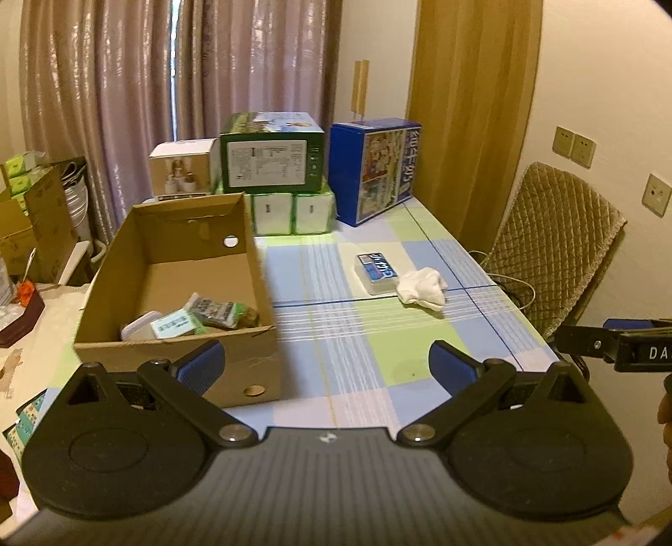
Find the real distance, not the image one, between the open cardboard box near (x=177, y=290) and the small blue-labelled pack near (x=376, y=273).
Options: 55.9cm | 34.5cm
34.5cm
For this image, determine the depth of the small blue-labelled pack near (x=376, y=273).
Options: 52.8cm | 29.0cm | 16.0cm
52.8cm
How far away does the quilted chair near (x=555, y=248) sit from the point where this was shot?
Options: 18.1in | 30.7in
30.7in
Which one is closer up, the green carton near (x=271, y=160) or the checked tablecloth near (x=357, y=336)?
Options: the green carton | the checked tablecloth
the checked tablecloth
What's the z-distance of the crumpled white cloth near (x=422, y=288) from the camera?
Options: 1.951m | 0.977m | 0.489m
0.489m
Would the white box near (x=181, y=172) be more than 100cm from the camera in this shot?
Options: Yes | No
No
